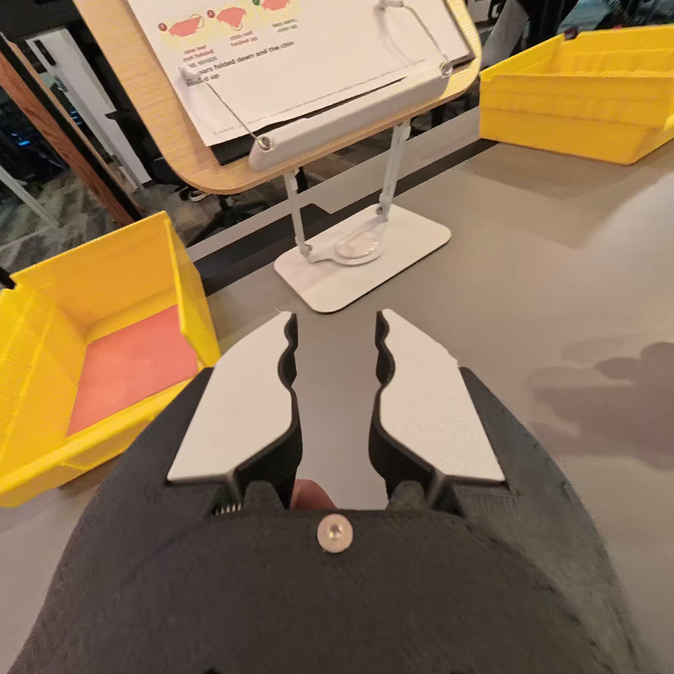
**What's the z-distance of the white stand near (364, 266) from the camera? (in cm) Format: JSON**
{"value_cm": 38.5}

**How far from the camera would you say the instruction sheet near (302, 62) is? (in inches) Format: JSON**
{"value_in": 10.1}

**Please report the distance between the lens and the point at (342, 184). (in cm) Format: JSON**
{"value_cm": 57.2}

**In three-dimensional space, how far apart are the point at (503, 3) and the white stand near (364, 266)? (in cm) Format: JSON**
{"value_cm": 377.6}

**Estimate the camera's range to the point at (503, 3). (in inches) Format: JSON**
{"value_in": 97.1}

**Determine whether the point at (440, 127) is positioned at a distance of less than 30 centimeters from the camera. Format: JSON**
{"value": false}

